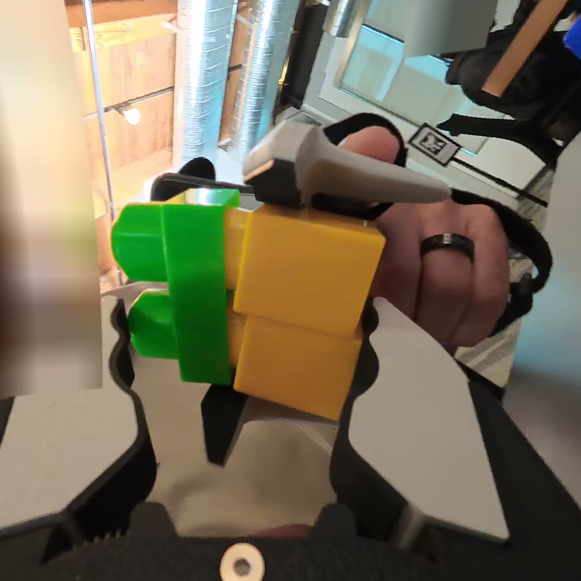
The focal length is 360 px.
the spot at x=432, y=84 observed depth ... 474 cm
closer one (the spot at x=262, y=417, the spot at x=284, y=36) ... The spot at x=262, y=417
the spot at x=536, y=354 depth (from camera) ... 26 cm
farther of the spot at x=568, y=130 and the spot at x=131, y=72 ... The spot at x=131, y=72
